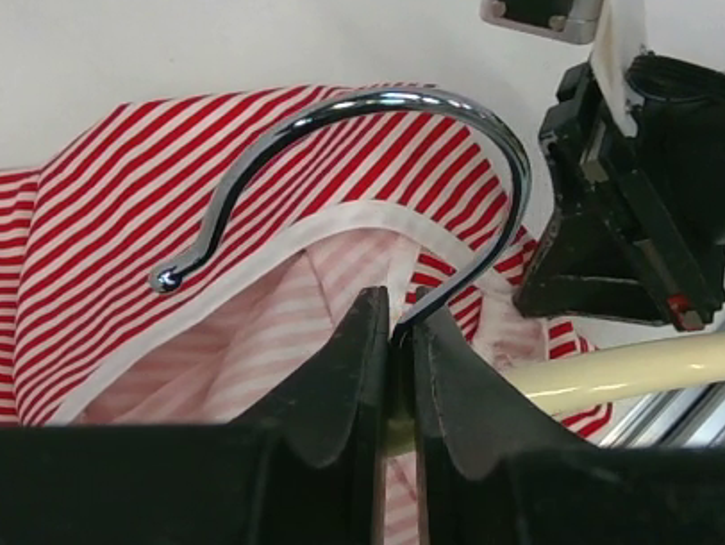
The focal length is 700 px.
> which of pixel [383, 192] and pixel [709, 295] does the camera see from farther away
Pixel [383, 192].
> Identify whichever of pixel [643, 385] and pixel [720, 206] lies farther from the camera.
Pixel [720, 206].
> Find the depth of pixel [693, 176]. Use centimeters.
About 23.6 cm.
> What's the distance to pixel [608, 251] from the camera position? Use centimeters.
About 27.9 cm.
